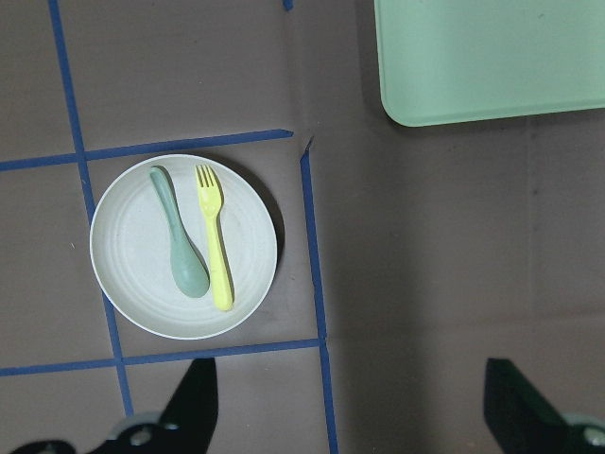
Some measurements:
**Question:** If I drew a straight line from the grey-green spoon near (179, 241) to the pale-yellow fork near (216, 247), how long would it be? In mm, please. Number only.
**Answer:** 42

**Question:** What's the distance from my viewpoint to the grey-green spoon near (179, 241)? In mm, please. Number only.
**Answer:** 478

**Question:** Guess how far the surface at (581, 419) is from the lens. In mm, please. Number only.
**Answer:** 514

